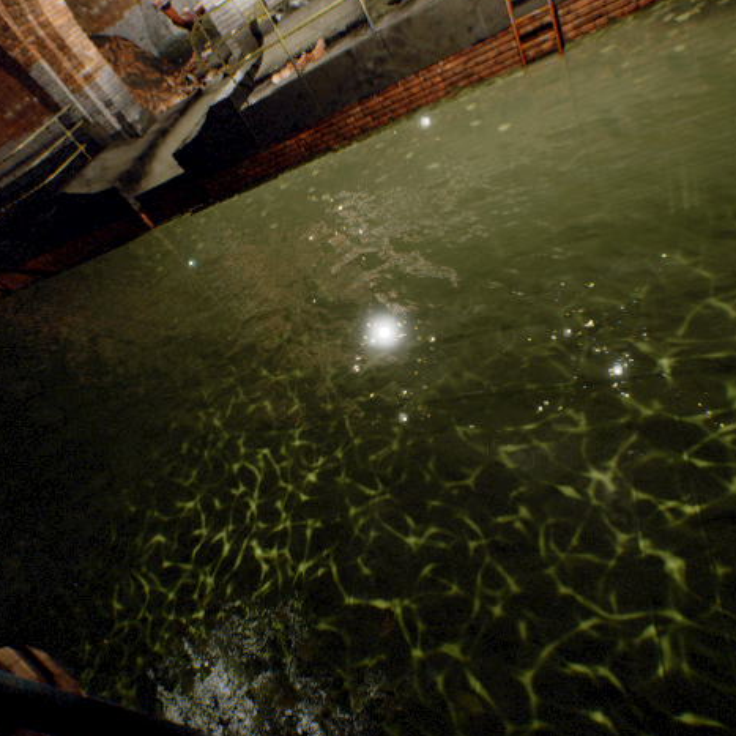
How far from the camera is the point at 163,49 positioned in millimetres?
14395

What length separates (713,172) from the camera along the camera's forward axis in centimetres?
763

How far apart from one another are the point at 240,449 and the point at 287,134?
20.9ft

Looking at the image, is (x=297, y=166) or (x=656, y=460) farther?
(x=297, y=166)

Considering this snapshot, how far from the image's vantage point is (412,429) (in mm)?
9014

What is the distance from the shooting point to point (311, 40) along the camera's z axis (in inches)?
316

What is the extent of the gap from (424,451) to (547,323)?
2961 millimetres

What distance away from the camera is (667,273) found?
8154 millimetres

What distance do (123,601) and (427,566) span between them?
6148 mm

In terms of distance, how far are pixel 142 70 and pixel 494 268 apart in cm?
1200

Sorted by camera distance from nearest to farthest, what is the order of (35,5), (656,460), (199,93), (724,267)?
(656,460) → (724,267) → (35,5) → (199,93)

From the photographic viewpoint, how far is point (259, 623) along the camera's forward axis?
8.02 metres

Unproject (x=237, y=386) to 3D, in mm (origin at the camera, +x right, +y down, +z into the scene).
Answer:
(-3152, 442, 11772)

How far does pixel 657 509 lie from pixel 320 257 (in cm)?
689

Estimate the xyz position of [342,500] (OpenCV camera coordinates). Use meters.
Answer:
(-0.47, 2.25, 8.66)

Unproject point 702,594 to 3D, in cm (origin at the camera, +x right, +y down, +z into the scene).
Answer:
(353, 242, 585)

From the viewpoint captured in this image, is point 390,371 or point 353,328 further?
point 353,328

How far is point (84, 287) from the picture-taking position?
476 inches

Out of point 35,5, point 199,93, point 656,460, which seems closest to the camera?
point 656,460

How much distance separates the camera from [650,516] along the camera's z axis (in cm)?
657

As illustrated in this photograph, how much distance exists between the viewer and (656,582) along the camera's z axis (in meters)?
6.12

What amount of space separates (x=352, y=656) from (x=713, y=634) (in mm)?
4191

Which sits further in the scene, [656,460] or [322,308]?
[322,308]
